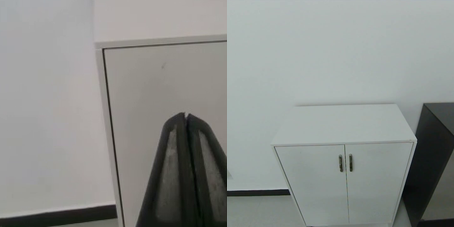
Question: Of the two, the spot at pixel (127, 195) and the shut cabinet door at (142, 134), which is closest to the camera?
Answer: the shut cabinet door at (142, 134)

Question: Depth-wise, the spot at pixel (29, 13) or the spot at pixel (30, 210): which comes first?
Answer: the spot at pixel (29, 13)

Question: What's the spatial distance between the spot at pixel (211, 0) and the shut cabinet door at (142, 134)?
Answer: roughly 32.8cm

Question: The spot at pixel (225, 94) is less than 140cm from camera, true?
Answer: yep

